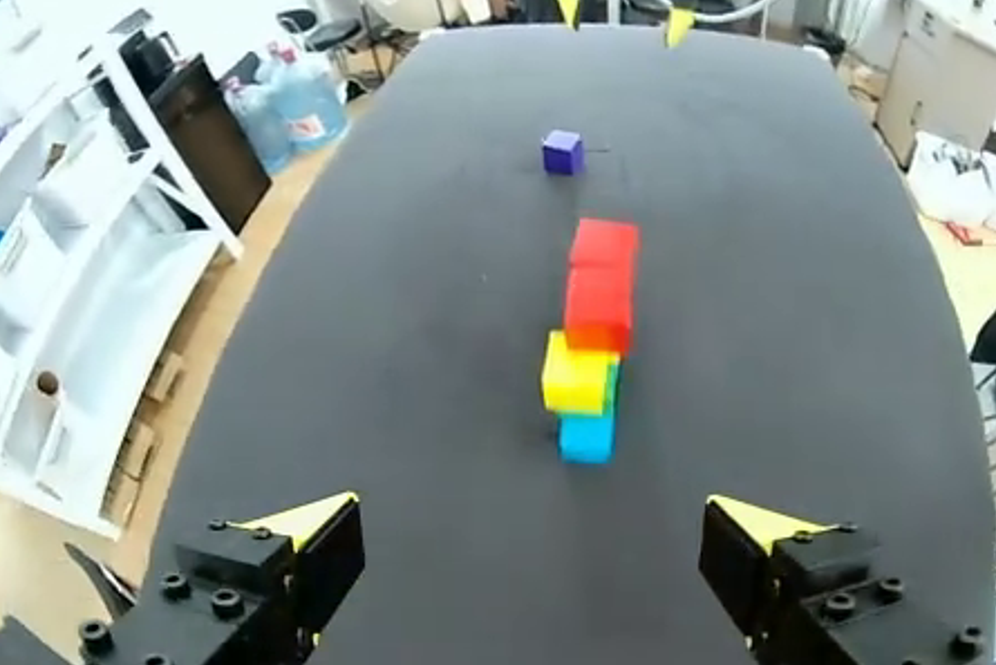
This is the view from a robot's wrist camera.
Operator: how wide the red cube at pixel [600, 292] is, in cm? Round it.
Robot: Approximately 3 cm.
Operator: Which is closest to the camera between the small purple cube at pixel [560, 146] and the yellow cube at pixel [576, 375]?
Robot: The yellow cube.
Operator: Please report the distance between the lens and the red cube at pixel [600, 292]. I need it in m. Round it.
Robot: Approximately 0.22 m.
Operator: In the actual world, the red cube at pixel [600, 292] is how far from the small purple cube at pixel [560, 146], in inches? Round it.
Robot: Approximately 10 in.
